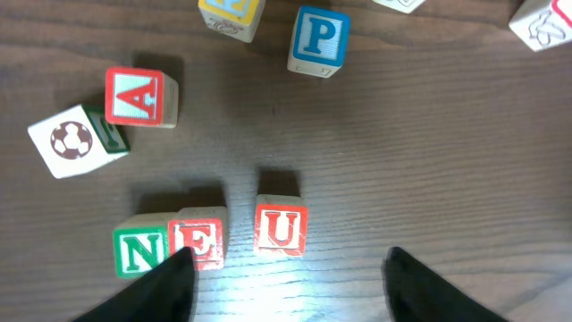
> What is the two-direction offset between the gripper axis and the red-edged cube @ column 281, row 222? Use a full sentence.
The alignment correction needed for the red-edged cube @ column 281, row 222 in the tool frame is 0.003 meters left and 0.034 meters down.
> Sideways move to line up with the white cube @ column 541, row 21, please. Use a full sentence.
Measured left/right from the fingertips, the white cube @ column 541, row 21 sits 0.162 meters right.
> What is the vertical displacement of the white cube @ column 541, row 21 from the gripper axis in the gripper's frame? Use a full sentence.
The TCP, moving up or down in the tool frame to center on the white cube @ column 541, row 21, needs to go 0.071 meters up.
